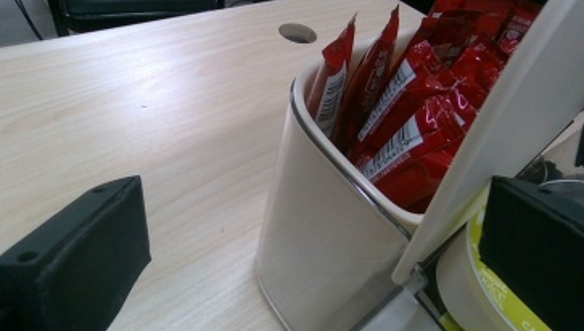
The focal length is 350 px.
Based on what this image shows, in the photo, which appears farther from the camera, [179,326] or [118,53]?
[118,53]

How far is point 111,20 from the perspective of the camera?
83.2 centimetres

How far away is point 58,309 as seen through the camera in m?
0.06

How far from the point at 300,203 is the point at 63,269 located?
0.09m

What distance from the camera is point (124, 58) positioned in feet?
1.09

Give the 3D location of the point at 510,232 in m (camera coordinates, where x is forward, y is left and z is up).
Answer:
(0.074, -0.045, -0.014)

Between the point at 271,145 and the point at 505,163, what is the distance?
220mm

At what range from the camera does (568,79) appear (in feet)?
0.30

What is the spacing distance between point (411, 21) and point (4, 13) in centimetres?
137.0

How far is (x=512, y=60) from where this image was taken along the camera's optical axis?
6.2cm

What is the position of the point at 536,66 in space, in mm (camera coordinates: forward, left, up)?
(63, -43, 17)

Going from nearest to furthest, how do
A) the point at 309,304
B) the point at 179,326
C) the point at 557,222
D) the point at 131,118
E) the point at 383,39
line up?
the point at 557,222 → the point at 383,39 → the point at 309,304 → the point at 179,326 → the point at 131,118

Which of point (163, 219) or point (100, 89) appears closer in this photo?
point (163, 219)

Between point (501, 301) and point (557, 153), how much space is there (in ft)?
0.38

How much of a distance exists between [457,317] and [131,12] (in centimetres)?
95.6

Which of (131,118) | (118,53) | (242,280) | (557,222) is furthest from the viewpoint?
(118,53)

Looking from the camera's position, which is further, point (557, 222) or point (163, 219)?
point (163, 219)

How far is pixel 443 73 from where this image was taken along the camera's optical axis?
0.12 m

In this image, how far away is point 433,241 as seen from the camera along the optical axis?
96 mm

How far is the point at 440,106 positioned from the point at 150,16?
3.094 ft

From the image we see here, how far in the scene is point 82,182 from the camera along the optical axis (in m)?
0.23

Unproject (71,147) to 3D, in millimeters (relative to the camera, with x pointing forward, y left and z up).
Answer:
(252, 164, 14)

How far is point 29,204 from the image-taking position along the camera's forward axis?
0.22m
